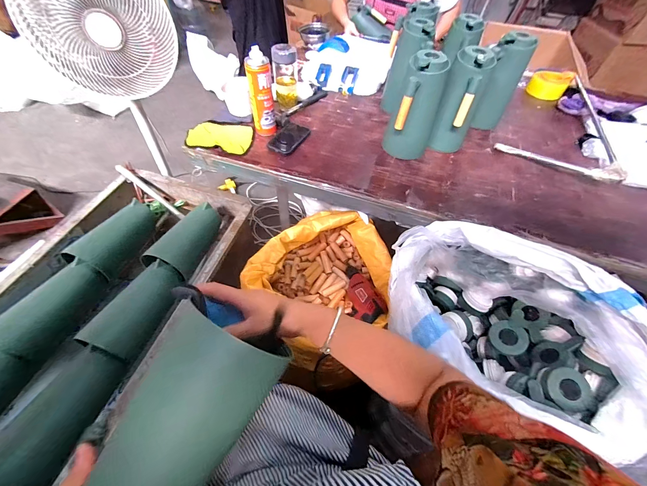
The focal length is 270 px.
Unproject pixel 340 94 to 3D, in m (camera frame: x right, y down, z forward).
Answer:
(0.064, -0.564, 1.039)

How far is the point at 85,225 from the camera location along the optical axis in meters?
0.842

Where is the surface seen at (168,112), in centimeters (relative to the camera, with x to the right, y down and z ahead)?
(-112.0, -94.1, 197.5)

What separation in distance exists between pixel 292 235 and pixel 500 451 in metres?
0.744

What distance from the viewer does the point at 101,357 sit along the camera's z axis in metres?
0.613

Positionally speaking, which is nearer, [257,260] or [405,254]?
[405,254]

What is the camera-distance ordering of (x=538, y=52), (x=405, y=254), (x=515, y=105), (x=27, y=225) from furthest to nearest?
1. (x=538, y=52)
2. (x=27, y=225)
3. (x=515, y=105)
4. (x=405, y=254)

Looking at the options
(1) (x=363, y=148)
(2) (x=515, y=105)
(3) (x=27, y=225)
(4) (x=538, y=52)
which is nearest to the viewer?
(1) (x=363, y=148)

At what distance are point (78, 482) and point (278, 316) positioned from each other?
0.813ft

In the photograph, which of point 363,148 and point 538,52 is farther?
point 538,52

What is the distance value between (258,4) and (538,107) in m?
1.321

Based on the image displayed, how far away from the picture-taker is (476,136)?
0.909 m

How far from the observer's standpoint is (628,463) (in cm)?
42.8

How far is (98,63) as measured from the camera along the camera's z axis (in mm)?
787

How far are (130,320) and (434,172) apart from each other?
2.934 ft

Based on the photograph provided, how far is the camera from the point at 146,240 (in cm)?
94.4

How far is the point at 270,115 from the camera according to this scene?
0.823m

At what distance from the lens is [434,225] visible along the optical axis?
0.689 meters

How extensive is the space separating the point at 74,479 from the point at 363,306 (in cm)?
62.3

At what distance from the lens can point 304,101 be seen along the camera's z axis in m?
0.971

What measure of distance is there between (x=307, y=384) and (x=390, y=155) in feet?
2.491

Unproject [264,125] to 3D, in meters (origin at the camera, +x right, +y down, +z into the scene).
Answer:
(-0.182, -0.363, 0.846)

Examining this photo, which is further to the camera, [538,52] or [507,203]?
[538,52]
